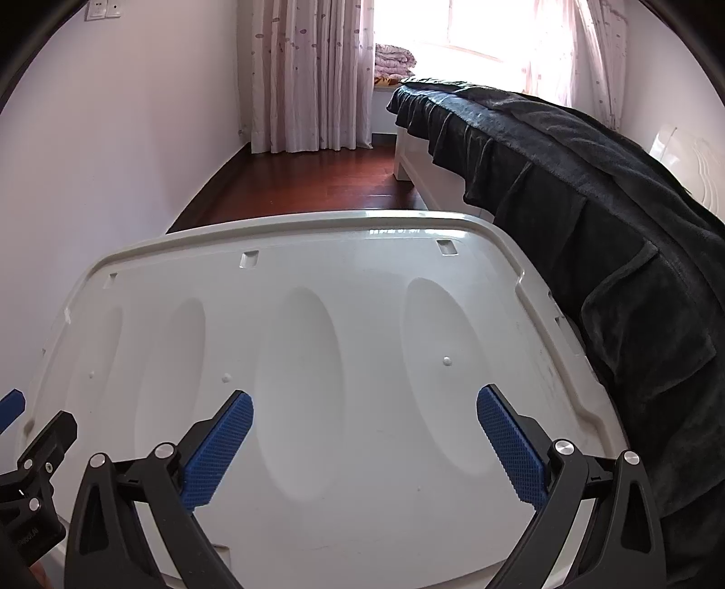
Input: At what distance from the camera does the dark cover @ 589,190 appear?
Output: 22.0 cm
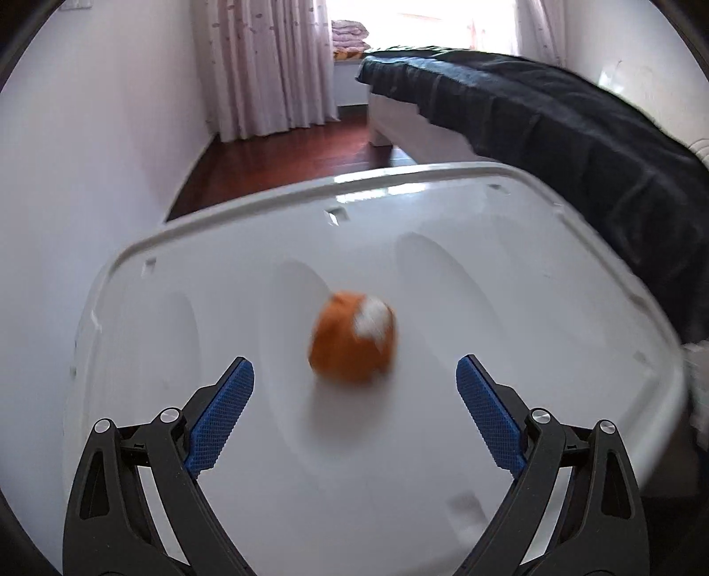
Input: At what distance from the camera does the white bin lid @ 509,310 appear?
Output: 20.3 cm
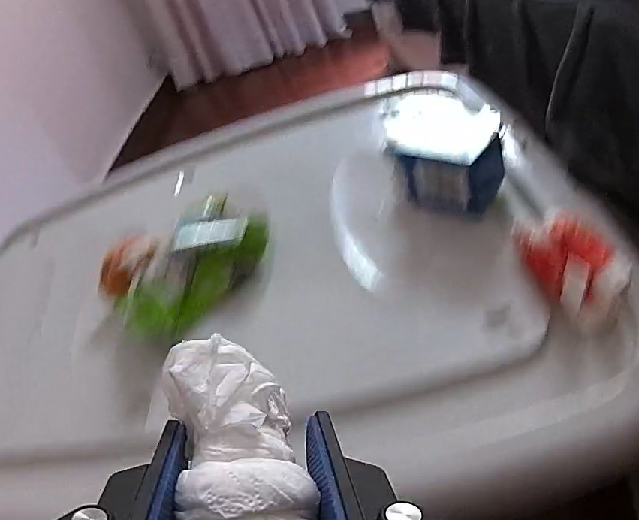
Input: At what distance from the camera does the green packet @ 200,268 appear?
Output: 32.7 cm
